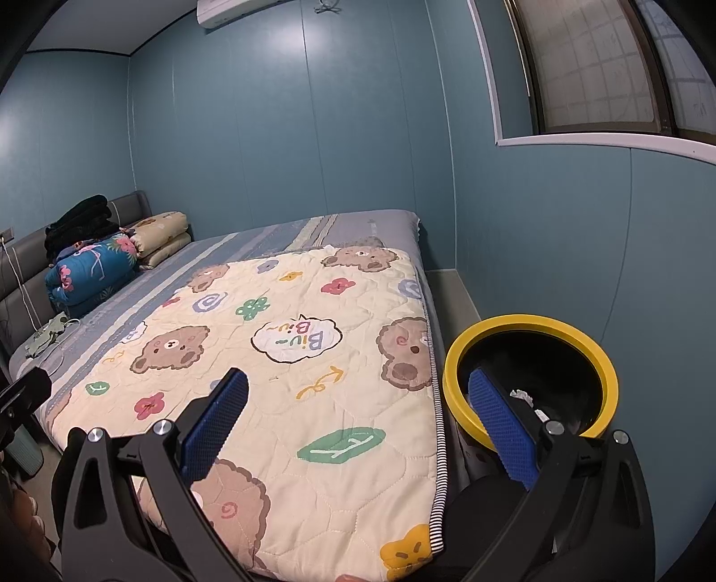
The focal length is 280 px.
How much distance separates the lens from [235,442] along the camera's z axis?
30.8cm

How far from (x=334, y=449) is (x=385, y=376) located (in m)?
0.141

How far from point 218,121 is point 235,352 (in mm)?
1914

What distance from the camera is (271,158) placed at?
66.59 inches

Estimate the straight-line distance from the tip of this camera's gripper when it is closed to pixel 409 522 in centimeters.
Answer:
19.3

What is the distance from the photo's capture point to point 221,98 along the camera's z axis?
4.862 ft

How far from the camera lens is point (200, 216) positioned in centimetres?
192.6

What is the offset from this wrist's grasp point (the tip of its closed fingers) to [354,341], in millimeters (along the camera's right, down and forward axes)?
(-11, 55, 359)

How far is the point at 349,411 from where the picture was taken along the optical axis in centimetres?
34.3

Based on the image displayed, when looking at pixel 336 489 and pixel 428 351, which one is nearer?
pixel 336 489

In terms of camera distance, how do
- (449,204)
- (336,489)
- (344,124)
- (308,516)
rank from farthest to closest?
1. (449,204)
2. (344,124)
3. (336,489)
4. (308,516)

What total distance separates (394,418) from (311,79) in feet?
6.371

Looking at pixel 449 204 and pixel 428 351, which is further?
pixel 449 204

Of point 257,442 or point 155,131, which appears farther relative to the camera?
point 155,131

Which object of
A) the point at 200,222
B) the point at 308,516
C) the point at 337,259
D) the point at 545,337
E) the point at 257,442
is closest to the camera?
the point at 308,516

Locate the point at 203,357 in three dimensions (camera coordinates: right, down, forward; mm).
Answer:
(-335, 142, 512)

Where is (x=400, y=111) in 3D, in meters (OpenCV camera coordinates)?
(0.259, -1.141, 1.470)

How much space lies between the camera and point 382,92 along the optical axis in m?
1.423

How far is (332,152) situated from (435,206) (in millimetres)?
774

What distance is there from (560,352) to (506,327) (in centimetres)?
11.4

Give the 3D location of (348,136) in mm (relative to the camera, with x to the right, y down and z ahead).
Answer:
(-73, -999, 1584)

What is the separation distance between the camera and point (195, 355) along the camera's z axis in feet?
1.703

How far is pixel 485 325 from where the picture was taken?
42.2 cm

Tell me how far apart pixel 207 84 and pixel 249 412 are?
7.523 feet

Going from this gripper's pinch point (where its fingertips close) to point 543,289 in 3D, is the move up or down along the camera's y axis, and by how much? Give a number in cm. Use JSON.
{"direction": "up", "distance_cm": 3.9}

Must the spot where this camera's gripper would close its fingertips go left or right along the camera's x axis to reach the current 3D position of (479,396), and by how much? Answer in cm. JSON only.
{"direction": "right", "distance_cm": 5.0}

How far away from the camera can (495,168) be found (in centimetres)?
90.5
